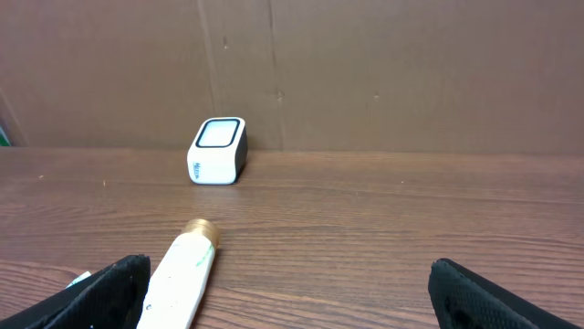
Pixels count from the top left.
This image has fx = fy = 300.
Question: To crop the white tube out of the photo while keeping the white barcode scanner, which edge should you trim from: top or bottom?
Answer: Bottom.

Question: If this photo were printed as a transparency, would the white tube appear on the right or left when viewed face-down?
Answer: Right.

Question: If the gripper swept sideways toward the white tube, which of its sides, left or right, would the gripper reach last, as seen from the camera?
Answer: Left.

